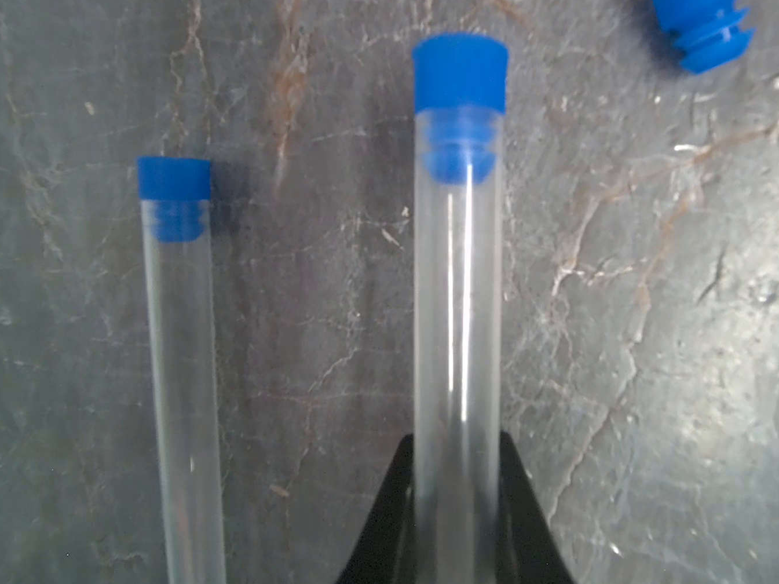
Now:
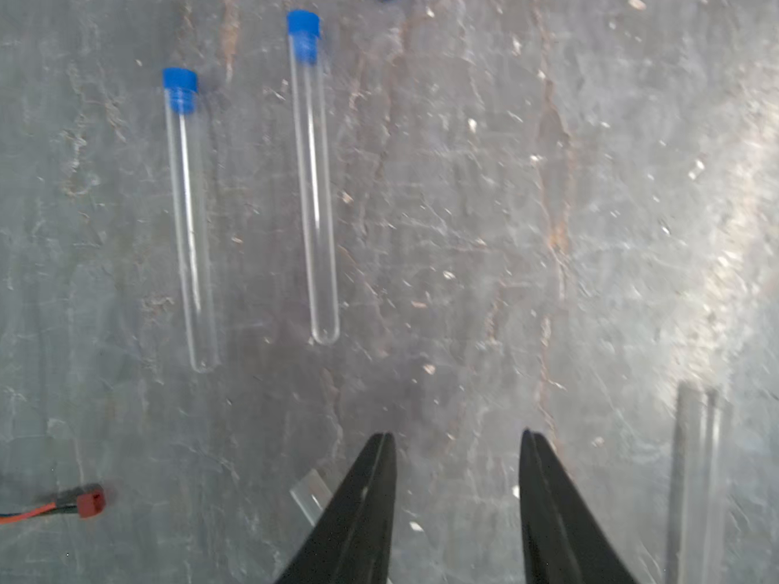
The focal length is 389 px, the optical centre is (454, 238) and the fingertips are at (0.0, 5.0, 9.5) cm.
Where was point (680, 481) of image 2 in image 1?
out of view
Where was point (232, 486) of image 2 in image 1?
out of view
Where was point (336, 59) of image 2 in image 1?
[531, 185]
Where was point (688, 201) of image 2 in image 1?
out of view
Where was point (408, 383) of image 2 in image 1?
out of view
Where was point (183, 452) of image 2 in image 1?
out of view
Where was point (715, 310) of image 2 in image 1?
out of view
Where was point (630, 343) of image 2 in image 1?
out of view
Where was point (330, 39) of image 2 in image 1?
[521, 138]
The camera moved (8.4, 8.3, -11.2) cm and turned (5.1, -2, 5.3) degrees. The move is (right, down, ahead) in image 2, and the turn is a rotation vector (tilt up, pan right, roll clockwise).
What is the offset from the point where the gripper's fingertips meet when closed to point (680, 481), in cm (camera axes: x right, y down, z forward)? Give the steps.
Match in image 1: out of view, so can't triangulate
Depth ≈ 17.6 cm
Right of the camera ≈ 10.2 cm
Down from the camera ≈ 10.3 cm
From the fingertips = (right, down, depth) - fingertips = (10.2, 10.3, 17.6) - (0.0, 5.0, 9.5) = (10.2, 5.3, 8.1) cm
Would the fingertips close on that exact spot? no
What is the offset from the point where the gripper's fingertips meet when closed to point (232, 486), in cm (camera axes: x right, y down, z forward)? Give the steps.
Match in image 1: out of view, so can't triangulate
Depth ≈ 22.8 cm
Right of the camera ≈ -13.1 cm
Down from the camera ≈ 13.7 cm
From the fingertips = (right, down, depth) - fingertips = (-13.1, 13.7, 22.8) - (0.0, 5.0, 9.5) = (-13.1, 8.7, 13.3) cm
Would the fingertips close on that exact spot? no
